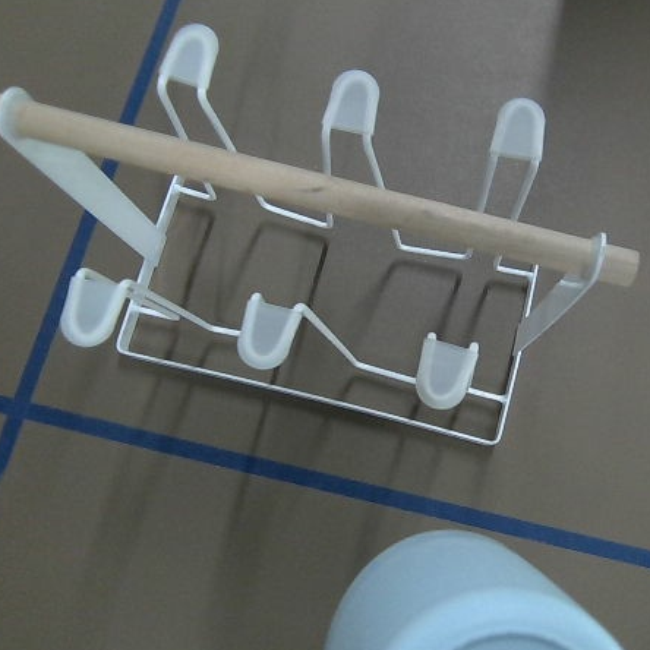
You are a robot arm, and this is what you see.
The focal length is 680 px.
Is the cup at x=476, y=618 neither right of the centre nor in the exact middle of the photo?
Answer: no
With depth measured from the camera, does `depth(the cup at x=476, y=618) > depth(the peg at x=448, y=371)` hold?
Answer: no
